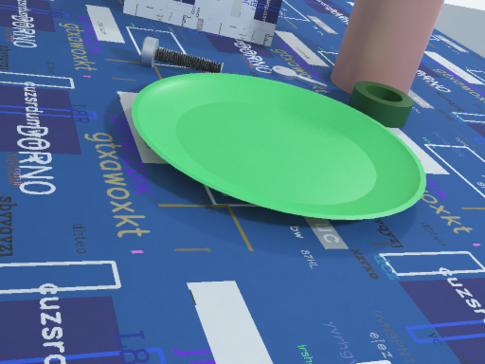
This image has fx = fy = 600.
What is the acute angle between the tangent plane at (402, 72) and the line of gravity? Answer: 0°
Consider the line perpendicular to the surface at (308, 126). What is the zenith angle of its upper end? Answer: 0°
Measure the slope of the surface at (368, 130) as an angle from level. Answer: 22°
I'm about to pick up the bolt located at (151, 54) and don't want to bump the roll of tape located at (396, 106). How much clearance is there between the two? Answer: 11.2 centimetres
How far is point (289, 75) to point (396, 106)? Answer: 10.4 centimetres
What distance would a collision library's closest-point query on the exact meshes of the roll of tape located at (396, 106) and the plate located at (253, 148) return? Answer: 2.3 centimetres
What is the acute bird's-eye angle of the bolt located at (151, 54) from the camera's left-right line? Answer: 4°
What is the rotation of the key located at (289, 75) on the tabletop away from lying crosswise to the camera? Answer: 20°
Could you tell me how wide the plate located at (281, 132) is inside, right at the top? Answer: 19.0 centimetres
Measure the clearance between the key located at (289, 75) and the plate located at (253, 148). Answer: 5.2 centimetres
